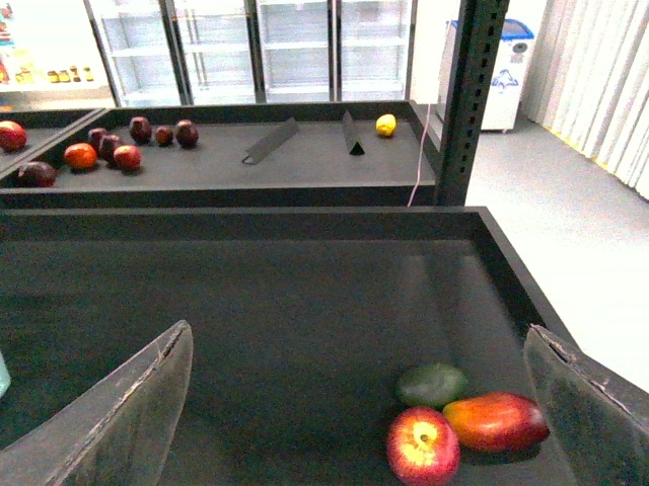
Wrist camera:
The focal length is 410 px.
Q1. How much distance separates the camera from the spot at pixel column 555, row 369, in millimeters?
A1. Roughly 87 mm

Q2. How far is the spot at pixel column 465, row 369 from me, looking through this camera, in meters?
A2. Roughly 0.576 m

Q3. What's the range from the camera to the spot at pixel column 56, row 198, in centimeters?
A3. Roughly 97.2 cm

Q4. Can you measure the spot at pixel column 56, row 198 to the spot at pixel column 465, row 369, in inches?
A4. Roughly 38.8 in

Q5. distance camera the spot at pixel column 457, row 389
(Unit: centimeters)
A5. Roughly 51.1 cm

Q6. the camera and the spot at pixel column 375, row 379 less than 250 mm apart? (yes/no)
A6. No

